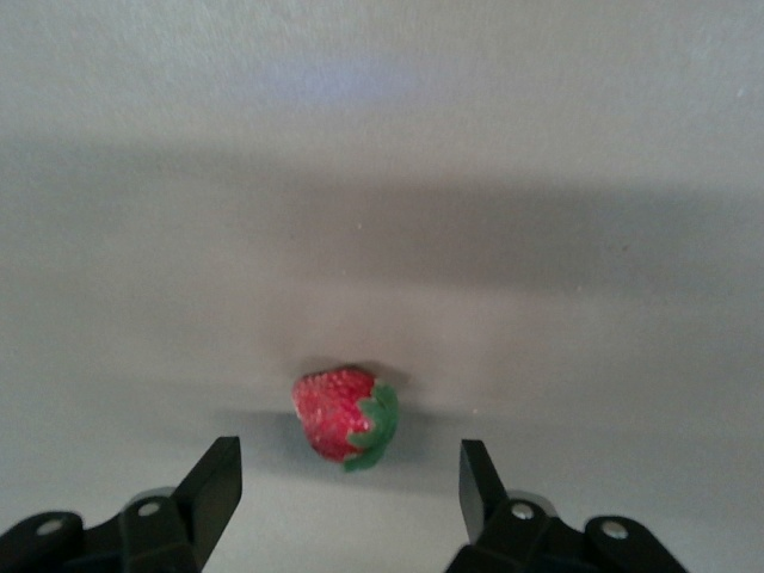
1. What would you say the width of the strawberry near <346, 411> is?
3.1 cm
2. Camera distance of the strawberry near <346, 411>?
14.4 cm
